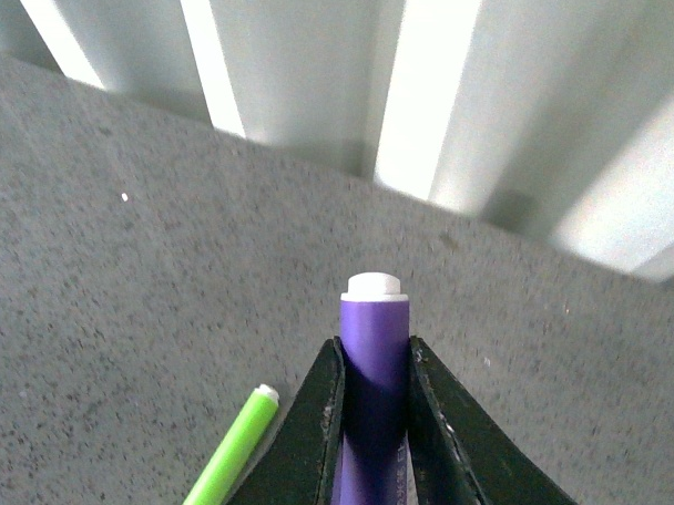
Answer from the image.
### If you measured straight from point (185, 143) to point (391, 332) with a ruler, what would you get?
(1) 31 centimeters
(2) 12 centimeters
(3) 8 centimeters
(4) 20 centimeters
1

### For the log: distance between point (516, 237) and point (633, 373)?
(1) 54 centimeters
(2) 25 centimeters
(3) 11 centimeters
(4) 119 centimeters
3

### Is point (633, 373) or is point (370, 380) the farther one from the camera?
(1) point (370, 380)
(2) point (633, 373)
2

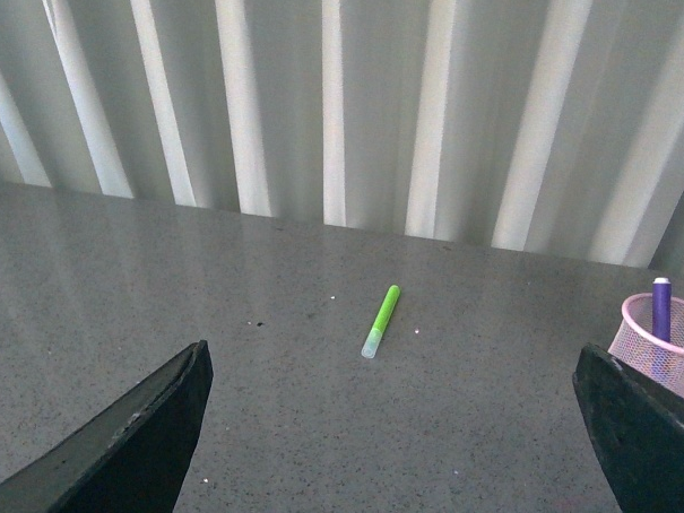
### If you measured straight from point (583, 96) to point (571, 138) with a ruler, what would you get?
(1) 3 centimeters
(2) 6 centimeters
2

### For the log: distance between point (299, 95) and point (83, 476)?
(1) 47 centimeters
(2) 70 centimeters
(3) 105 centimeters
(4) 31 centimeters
2

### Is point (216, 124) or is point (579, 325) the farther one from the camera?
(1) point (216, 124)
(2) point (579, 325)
1

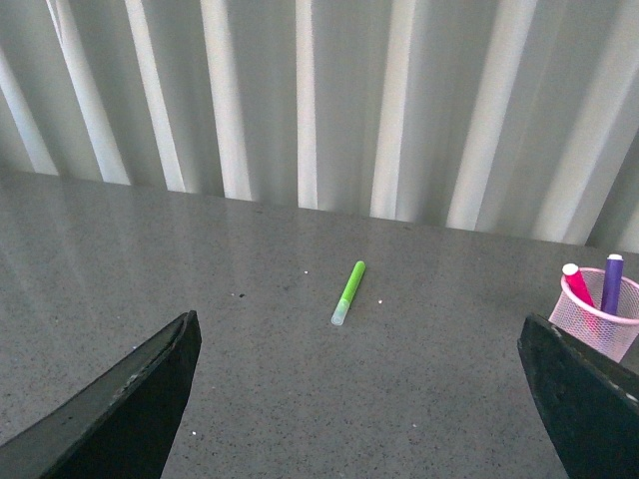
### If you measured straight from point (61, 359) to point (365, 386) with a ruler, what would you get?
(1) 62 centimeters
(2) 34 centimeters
2

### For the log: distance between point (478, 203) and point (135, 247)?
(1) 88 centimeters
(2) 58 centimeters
2

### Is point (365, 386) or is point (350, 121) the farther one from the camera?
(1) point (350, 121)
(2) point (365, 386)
1

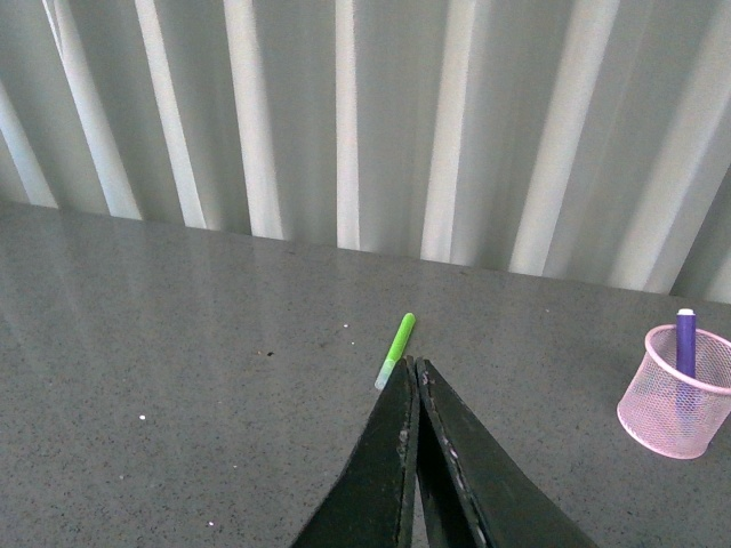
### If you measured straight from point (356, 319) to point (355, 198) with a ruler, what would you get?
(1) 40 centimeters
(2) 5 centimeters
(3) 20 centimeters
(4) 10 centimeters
3

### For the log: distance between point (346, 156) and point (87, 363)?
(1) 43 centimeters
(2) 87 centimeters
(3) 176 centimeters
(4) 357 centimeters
1

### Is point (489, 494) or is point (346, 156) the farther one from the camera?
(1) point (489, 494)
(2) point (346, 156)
2

